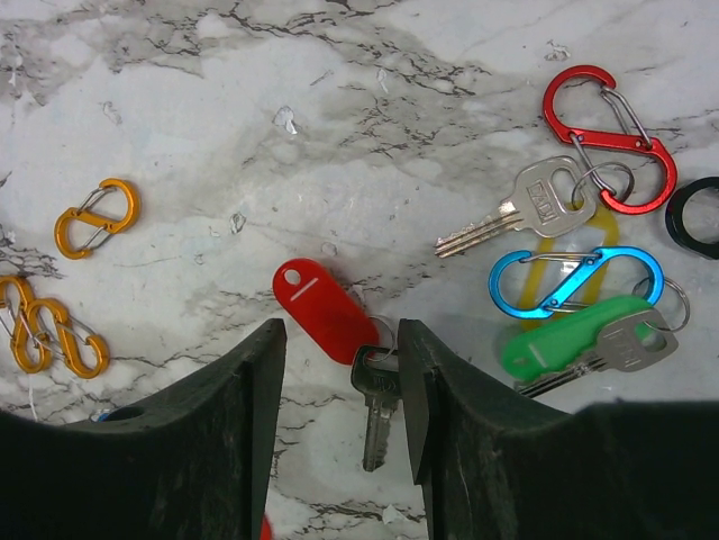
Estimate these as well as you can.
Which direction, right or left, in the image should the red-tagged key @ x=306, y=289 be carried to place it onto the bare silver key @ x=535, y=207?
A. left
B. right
B. right

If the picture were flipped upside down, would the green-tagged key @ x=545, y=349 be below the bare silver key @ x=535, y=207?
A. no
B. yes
A. no

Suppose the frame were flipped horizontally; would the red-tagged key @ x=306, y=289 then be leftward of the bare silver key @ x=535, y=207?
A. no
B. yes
A. no

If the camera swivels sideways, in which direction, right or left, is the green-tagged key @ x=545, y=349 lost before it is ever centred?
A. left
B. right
A. left

